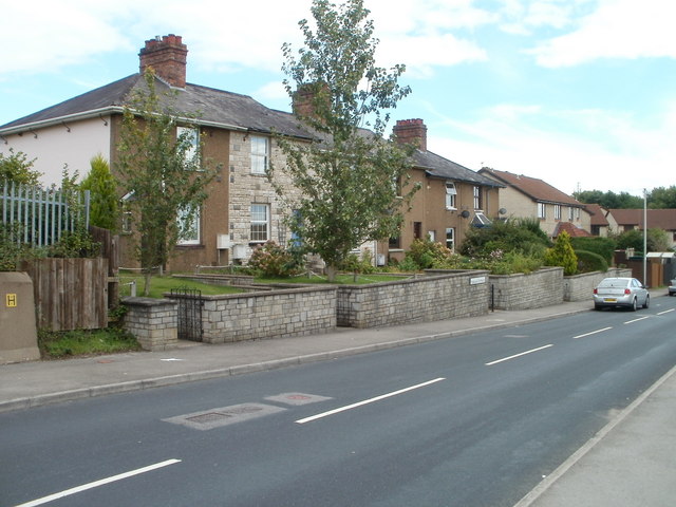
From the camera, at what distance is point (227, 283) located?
791 inches

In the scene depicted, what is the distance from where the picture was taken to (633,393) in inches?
416

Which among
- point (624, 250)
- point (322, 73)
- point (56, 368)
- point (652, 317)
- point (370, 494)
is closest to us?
point (370, 494)

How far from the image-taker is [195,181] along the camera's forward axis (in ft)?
51.8

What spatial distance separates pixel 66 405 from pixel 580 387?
26.3 ft

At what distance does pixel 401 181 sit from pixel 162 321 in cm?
2397

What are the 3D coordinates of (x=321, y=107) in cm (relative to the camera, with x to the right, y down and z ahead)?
(-51, -453, 2067)

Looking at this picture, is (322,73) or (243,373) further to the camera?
(322,73)

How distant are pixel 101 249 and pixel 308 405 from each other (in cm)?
678

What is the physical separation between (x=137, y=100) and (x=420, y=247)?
20.6 metres

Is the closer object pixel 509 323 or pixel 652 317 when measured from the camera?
pixel 509 323

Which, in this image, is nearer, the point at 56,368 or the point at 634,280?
the point at 56,368

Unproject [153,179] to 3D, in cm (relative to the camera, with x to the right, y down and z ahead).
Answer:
(-425, -172, 1541)

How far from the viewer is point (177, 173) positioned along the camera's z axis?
15.8 m

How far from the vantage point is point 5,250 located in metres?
12.4

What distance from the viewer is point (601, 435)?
742 cm

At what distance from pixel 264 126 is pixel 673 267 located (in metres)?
47.2

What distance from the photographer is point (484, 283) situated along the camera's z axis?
85.9 ft

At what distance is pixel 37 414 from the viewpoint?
8648 mm

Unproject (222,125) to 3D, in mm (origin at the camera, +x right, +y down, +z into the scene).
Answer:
(-4340, -4816, 25047)

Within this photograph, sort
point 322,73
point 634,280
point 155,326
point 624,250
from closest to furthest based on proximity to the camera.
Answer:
point 155,326 → point 322,73 → point 634,280 → point 624,250

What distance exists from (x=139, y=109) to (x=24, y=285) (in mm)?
5996

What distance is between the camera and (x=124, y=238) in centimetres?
2220
